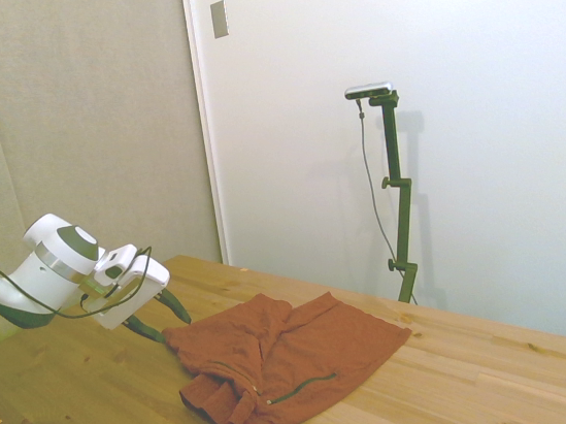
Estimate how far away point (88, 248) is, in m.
0.677
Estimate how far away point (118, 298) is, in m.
0.809
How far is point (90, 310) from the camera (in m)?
0.830
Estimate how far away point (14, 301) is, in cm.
63.1
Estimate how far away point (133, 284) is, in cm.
78.6
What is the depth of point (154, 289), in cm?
78.3
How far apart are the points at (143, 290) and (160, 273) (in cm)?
5.0
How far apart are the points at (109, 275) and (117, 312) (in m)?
0.108
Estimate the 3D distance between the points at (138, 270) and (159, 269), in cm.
4.1
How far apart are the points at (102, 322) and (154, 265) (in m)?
0.186
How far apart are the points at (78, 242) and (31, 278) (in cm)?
8.8
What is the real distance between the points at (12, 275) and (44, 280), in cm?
6.0
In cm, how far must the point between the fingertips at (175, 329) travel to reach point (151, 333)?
5.3
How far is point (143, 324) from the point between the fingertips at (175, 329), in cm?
6.8
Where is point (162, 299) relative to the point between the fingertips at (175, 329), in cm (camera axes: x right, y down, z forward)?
-1.8, -7.4, -5.3
